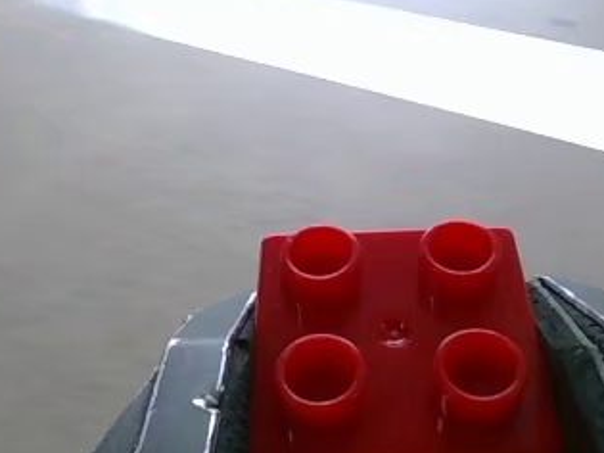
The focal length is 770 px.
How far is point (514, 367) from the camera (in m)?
0.07
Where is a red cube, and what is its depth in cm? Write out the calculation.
Location: (397, 402)
Edge pixels: (252, 413), (551, 404)
Size in pixels = sqrt((551 - 252)^2 + (413 - 404)^2) = 299 px
True size ≈ 2.9 cm
Distance = focal length * true size / size in pixels = 770 * 2.9 / 299 = 7.5 cm
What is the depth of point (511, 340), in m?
0.08
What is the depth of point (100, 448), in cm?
6.7
